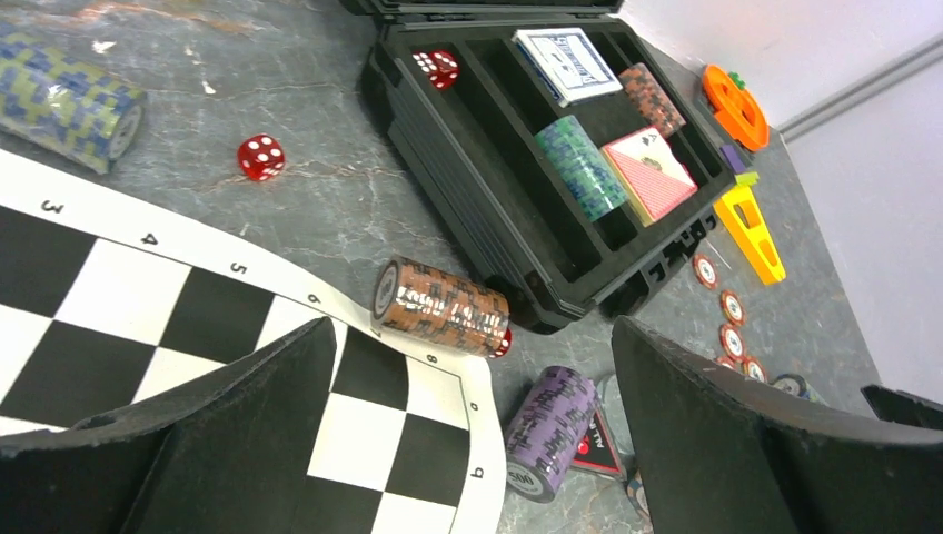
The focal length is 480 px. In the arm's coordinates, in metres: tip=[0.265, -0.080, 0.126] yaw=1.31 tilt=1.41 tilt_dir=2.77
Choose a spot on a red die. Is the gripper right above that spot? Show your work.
Red die: at (260, 152)
Going straight down, the gripper lands at: (353, 395)
Error right in the picture ≈ -0.065 m
Error up in the picture ≈ 0.113 m
Picture right, in the arm's axes = (cos(yaw), sin(yaw)) = (cos(1.31), sin(1.31)) = (0.258, 0.966)
Picture up, in the arm's axes = (-sin(yaw), cos(yaw)) = (-0.966, 0.258)
Move = error right × picture right + error up × picture up = -0.065 × (0.258, 0.966) + 0.113 × (-0.966, 0.258) = (-0.126, -0.034) m
Goal = tip + move = (0.265, -0.080) + (-0.126, -0.034) = (0.139, -0.114) m
Distance to move = √((-0.126)² + (-0.034)²) = 0.131 m
Lined up (within 0.02 m)? 0.131 ≥ 0.02, so no
